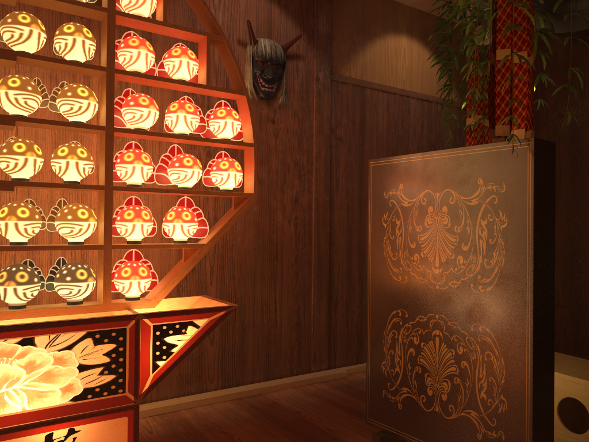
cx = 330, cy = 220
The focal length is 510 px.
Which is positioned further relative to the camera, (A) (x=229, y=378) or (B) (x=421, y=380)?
(A) (x=229, y=378)

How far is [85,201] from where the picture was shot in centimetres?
242

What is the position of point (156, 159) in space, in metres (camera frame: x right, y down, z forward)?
(-0.89, -0.32, 2.61)

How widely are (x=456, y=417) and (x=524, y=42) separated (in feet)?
4.62

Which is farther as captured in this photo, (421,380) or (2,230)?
(421,380)

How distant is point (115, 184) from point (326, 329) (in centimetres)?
153

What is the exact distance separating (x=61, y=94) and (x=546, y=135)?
11.6 feet

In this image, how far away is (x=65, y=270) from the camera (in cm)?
183

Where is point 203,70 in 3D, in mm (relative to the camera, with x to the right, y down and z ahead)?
(-531, -633, 2141)

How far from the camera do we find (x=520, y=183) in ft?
5.72

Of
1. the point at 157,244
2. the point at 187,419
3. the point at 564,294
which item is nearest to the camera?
the point at 157,244

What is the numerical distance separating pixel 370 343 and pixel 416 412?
0.36m

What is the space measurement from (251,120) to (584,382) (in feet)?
5.81

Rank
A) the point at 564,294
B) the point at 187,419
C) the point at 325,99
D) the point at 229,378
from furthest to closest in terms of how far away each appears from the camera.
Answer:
1. the point at 564,294
2. the point at 325,99
3. the point at 229,378
4. the point at 187,419

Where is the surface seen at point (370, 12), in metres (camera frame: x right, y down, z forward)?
(0.27, -1.41, 3.44)

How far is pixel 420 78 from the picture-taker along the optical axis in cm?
372

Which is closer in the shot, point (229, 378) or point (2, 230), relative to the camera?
point (2, 230)

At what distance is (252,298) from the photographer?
2931 mm

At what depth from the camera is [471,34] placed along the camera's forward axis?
8.85ft

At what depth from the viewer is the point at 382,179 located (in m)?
2.25

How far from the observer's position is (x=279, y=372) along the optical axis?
303 centimetres

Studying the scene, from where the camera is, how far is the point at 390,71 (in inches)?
140

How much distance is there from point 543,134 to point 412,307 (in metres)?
2.65
